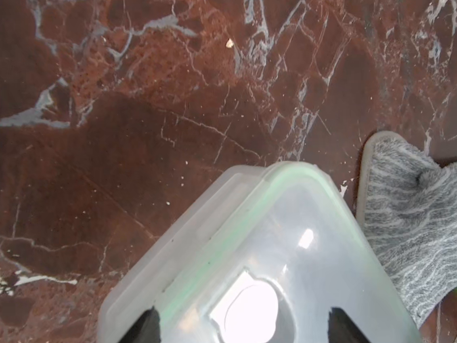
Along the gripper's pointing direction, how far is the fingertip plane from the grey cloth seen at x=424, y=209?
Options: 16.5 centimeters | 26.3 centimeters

16.5 centimeters

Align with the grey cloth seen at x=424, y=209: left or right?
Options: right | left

right

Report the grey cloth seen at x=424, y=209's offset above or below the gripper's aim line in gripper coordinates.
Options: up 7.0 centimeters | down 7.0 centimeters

down 7.0 centimeters

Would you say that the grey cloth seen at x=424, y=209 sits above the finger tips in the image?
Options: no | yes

yes

